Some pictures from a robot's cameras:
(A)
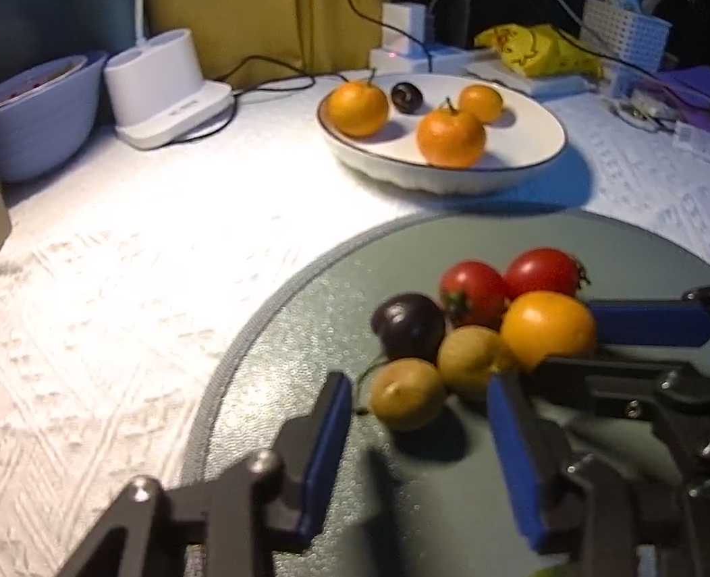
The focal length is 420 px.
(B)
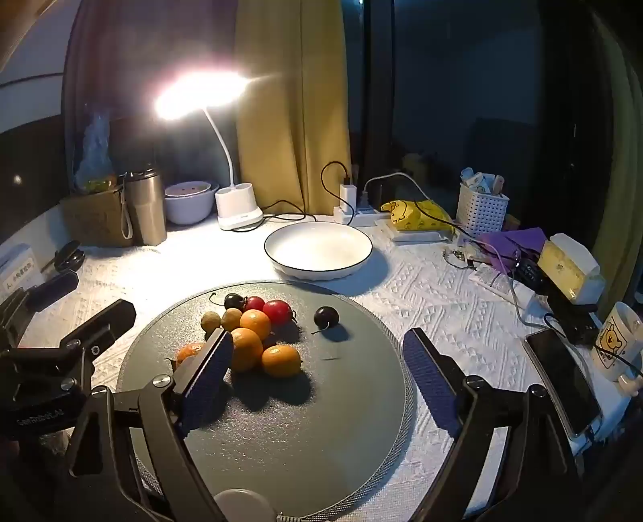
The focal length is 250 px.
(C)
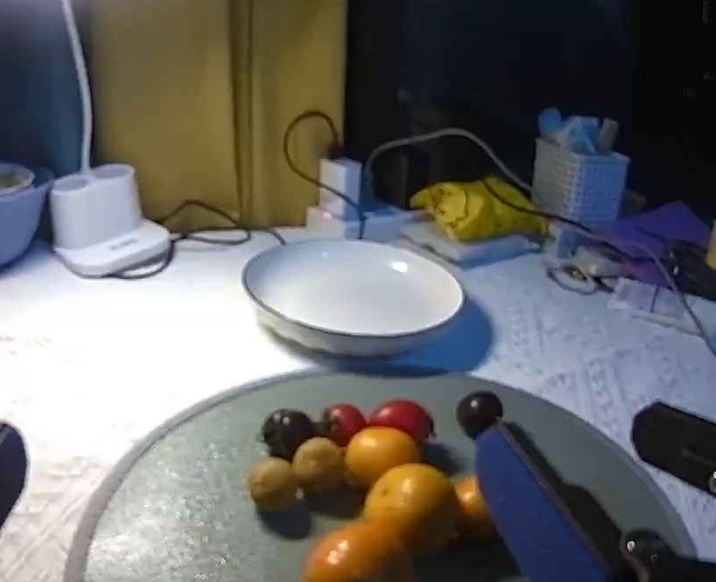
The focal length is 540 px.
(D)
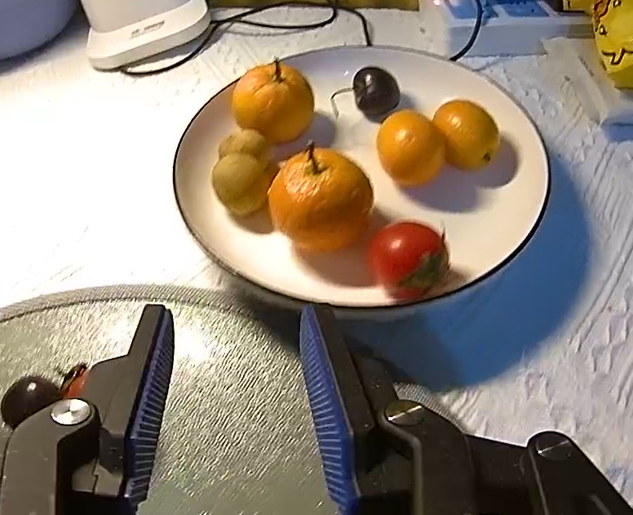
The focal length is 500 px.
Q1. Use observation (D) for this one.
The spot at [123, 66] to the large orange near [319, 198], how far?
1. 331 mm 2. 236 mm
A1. 2

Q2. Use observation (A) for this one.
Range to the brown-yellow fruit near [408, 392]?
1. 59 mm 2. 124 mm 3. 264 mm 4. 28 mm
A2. 2

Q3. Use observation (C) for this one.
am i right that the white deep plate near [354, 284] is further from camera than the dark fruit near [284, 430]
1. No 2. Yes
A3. 2

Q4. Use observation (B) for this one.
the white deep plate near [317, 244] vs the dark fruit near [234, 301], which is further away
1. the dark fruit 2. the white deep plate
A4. 2

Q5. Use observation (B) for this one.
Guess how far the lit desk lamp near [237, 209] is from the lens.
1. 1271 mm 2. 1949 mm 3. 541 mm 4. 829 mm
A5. 3

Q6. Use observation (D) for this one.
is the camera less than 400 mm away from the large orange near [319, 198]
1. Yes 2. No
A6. 1

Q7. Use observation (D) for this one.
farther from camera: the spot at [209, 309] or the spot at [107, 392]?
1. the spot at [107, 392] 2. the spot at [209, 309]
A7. 2

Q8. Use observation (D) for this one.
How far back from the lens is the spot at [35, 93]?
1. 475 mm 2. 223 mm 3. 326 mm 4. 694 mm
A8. 3

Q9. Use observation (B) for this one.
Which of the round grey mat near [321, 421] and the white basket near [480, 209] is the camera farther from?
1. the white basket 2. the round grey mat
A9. 1

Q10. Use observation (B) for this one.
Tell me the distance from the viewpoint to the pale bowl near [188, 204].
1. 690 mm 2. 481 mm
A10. 2

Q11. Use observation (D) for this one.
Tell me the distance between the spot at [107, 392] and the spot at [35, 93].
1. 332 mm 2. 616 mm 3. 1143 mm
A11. 1

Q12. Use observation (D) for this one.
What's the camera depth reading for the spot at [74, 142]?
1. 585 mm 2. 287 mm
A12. 2

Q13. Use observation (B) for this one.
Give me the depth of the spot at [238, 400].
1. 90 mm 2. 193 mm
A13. 2

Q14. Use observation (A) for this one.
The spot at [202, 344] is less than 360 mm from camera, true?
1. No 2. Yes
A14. 2

